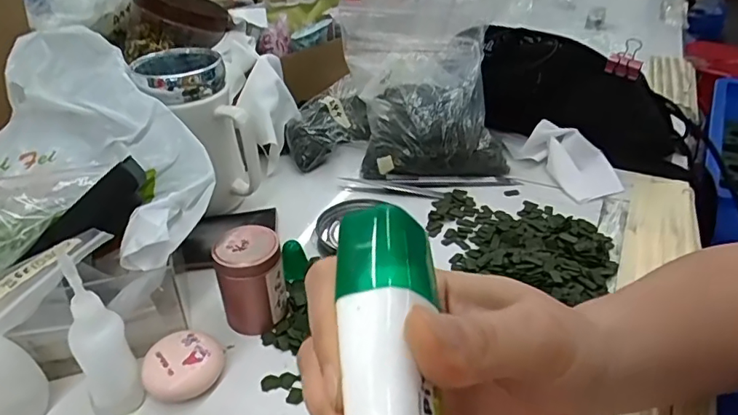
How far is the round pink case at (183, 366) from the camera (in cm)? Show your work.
Endpoints: (142, 364), (225, 364)
Physical size ≈ 5.3 cm
Size in the image = 225 - 142 = 83 px
Focal length ≈ 530 px
Distance = focal length * physical size / size in the image = 530 * 5.3 / 83 = 33.8 cm
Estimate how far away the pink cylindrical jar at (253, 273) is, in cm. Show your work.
Endpoints: (240, 226), (257, 335)
Physical size ≈ 7.8 cm
Size in the image = sqrt((257 - 240)^2 + (335 - 226)^2) = 110 px
Distance = focal length * physical size / size in the image = 530 * 7.8 / 110 = 37.6 cm
